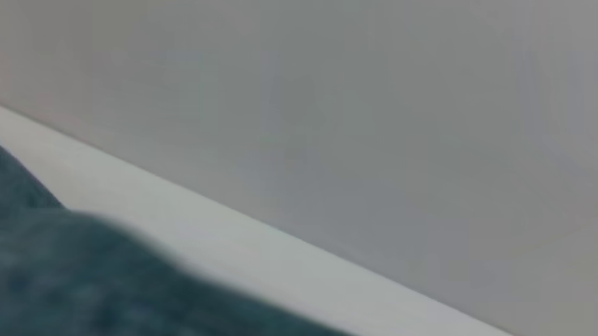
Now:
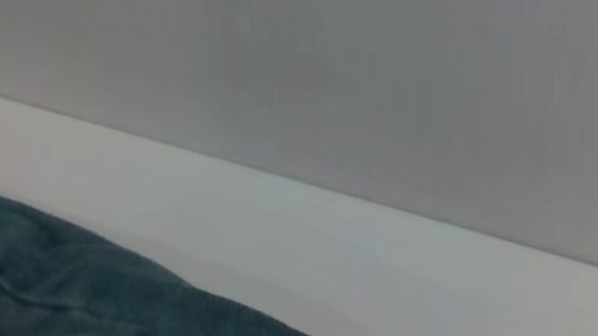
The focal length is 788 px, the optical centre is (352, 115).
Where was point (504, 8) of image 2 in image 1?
[556, 94]
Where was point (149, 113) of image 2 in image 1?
[198, 169]
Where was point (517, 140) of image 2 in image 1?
[553, 237]
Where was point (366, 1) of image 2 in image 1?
[424, 75]
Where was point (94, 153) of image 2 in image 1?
[137, 199]
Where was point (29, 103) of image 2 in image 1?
[88, 148]
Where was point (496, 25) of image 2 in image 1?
[546, 111]
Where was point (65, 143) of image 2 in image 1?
[113, 185]
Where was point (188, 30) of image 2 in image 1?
[252, 88]
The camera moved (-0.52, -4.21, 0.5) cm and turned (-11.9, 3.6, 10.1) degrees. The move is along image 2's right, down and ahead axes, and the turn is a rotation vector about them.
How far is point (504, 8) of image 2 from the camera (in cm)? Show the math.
Same point in image 1: (556, 94)
Lens distortion: small
With the camera's turn undone = (556, 94) rotated by (11.9, -3.6, -10.1) degrees = (488, -103)
Shift in y = -103 - 8 = -111 px
Pixels from centre = -103 - 115 = -218 px
Depth = (focal length * move down - pixels from centre * move ahead) / shift = (788 * (-4.21) - (-218) * 0.5) / (-111) = (-3317.48 - (-109)) / (-111) = -3208.48 / (-111) = 28.9 cm
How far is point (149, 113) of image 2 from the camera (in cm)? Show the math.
Same point in image 1: (198, 169)
Lens distortion: small
With the camera's turn undone = (198, 169) rotated by (11.9, -3.6, -10.1) degrees = (143, 36)
Shift in y = 36 - 113 = -77 px
Pixels from centre = 36 - 115 = -79 px
Depth = (focal length * move down - pixels from centre * move ahead) / shift = (788 * (-4.21) - (-79) * 0.5) / (-77) = (-3317.48 - (-39.5)) / (-77) = -3277.98 / (-77) = 42.6 cm
